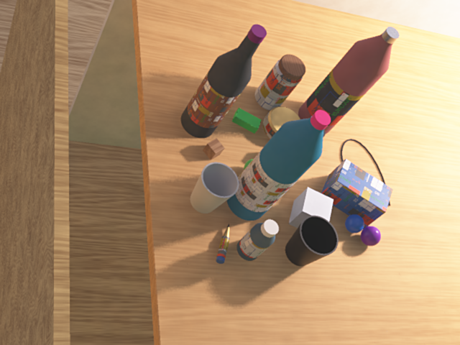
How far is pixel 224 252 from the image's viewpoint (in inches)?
51.64

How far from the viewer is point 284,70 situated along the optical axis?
1.456m

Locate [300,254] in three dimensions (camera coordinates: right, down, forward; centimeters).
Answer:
(13.6, 15.7, 133.8)

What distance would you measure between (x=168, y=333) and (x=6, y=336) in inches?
12.05

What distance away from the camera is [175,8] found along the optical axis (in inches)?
63.08

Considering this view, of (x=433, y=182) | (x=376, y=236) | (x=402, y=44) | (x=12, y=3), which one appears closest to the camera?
(x=376, y=236)

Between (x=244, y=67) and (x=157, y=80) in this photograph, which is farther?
(x=157, y=80)

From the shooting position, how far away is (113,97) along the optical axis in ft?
6.762

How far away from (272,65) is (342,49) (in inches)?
9.25

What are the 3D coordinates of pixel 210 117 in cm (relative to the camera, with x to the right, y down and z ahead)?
(-3.9, -10.9, 138.1)

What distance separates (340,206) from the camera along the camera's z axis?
4.892 ft

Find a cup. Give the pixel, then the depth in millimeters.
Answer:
(315,239), 1393 millimeters

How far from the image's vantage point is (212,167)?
1322 millimetres

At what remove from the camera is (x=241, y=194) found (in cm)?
134.0

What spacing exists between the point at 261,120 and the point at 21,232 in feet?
1.860

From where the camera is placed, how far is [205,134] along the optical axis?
56.41 inches

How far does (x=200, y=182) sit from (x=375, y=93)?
64.9cm

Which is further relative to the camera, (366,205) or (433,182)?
(433,182)
